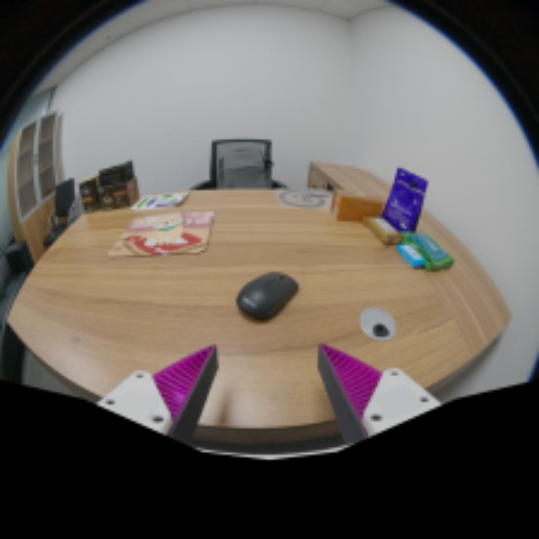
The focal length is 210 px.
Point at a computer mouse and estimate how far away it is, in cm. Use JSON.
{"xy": [265, 297], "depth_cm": 29.4}
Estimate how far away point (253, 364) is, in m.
0.243
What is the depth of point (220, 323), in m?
0.289
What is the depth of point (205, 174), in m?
1.714
